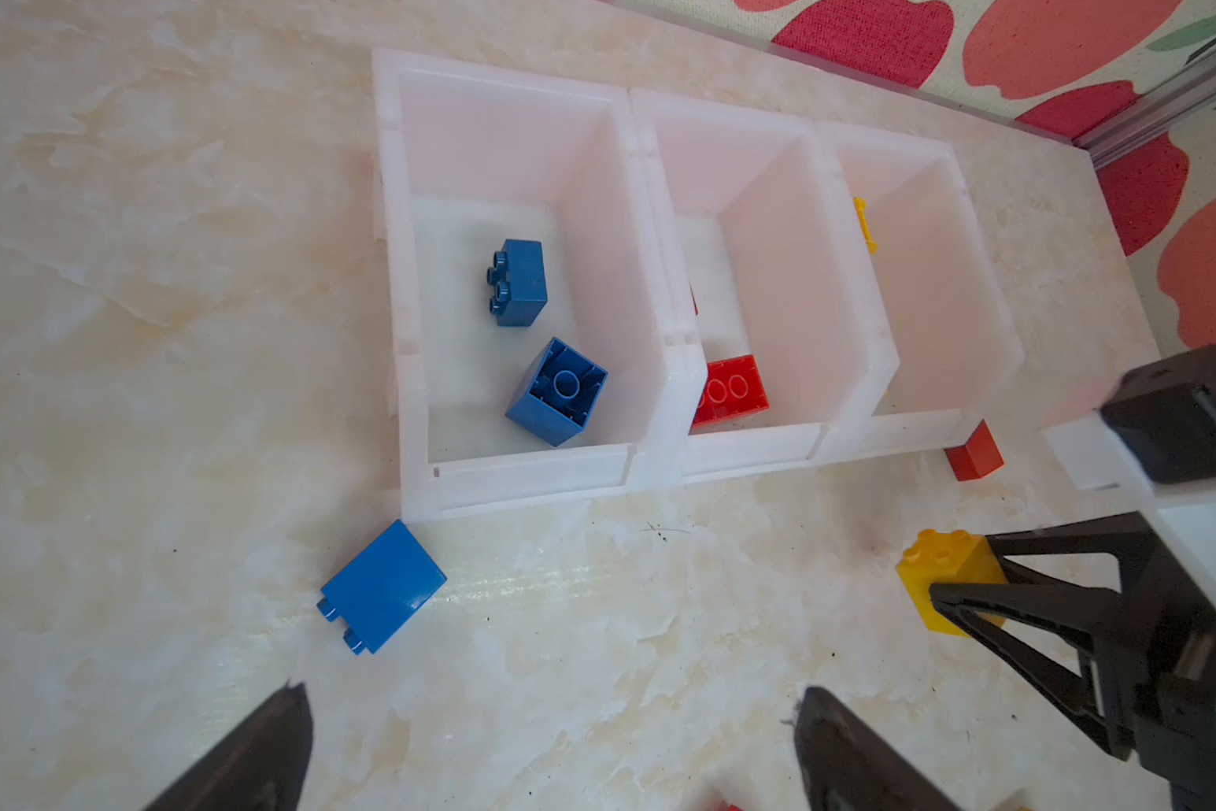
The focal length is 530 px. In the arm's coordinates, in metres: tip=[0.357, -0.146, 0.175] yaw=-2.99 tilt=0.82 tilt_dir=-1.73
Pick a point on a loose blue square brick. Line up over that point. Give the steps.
Loose blue square brick: at (384, 586)
Where the gripper would land: (432, 639)
Offset right in the image ≈ -0.024 m
Offset up in the image ≈ 0.022 m
Image right, in the arm's axes = (cos(yaw), sin(yaw)) = (cos(-2.99), sin(-2.99)) = (-0.989, -0.151)
Image up, in the arm's axes = (-sin(yaw), cos(yaw)) = (0.151, -0.989)
Move = offset right × image right + offset up × image up = -0.024 × (-0.989, -0.151) + 0.022 × (0.151, -0.989) = (0.027, -0.018) m
Goal = tip + move = (0.357, -0.146) + (0.027, -0.018) = (0.384, -0.164) m
Length of the move = √(0.027² + (-0.018)²) = 0.032 m
Lined up to begin with (within 0.02 m)? 0.032 ≥ 0.02, so no
